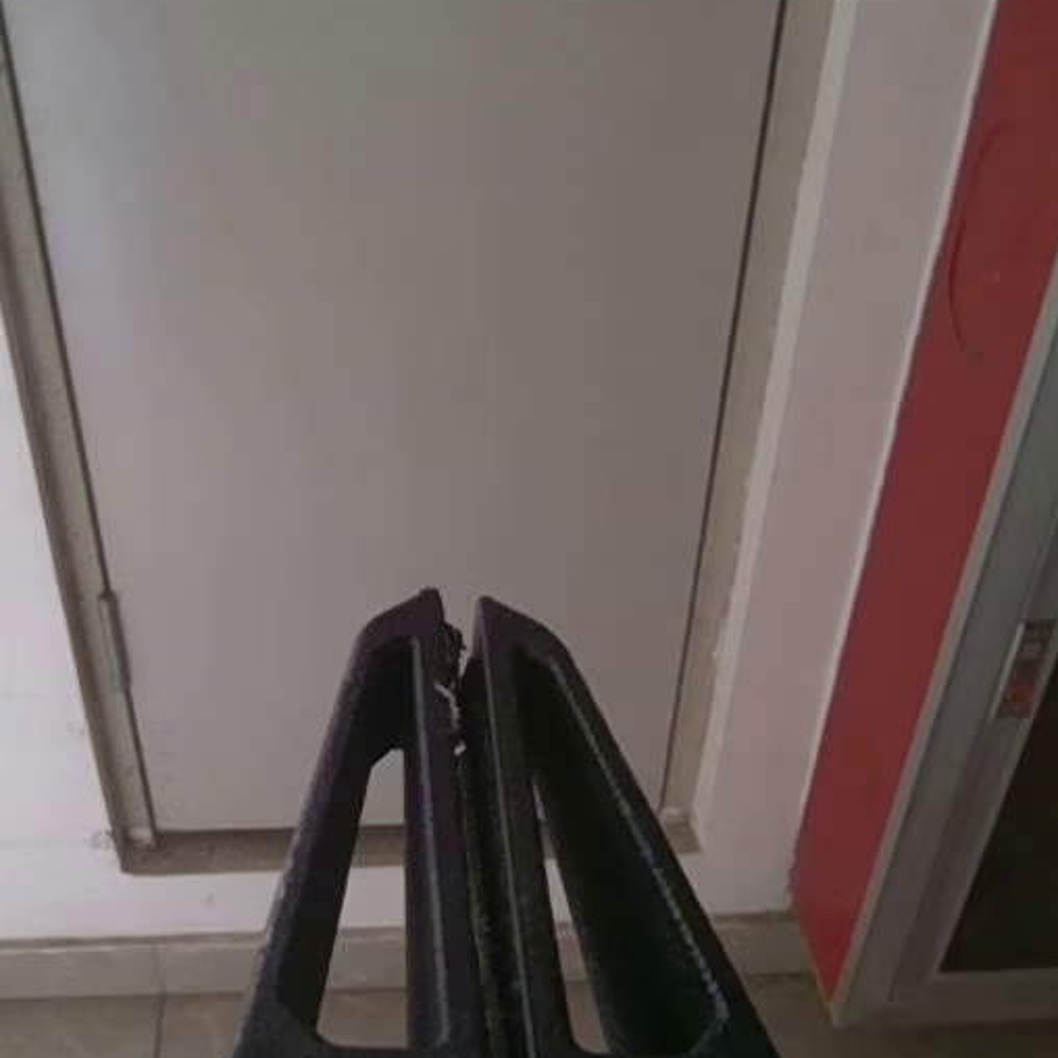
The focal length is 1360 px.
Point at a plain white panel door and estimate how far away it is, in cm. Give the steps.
Position in the image: (375, 355)
Edge pixels: (71, 383), (723, 383)
Apparent size = 723 - 71 = 652 px
True size: about 50.0 cm
Depth = focal length * true size / apparent size = 1360 * 50.0 / 652 = 104.3 cm
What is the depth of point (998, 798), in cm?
102.2
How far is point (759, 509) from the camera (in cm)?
108.1
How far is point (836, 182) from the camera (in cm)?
90.7
